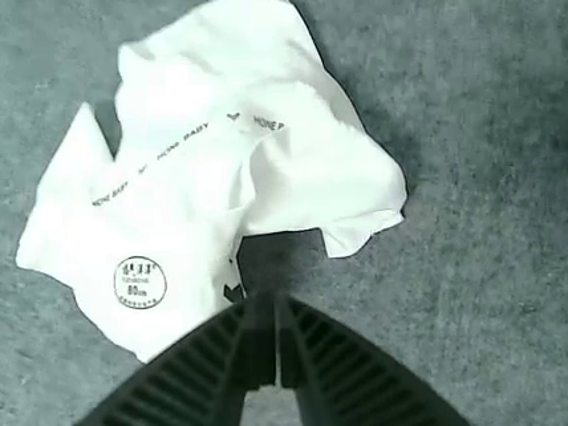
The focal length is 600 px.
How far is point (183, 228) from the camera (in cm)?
24.2
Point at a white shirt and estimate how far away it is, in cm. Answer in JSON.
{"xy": [216, 153], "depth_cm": 24.8}
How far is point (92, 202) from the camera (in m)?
0.277
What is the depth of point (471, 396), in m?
0.282
